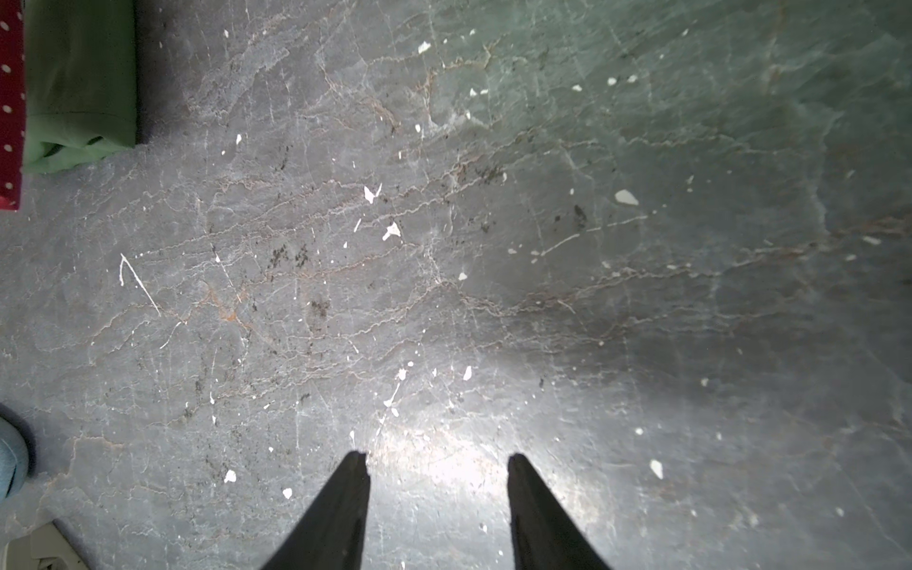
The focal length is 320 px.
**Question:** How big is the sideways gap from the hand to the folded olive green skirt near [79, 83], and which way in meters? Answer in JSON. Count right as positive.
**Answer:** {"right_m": -0.253}

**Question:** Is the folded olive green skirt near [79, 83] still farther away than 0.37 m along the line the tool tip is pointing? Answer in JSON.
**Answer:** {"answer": false}

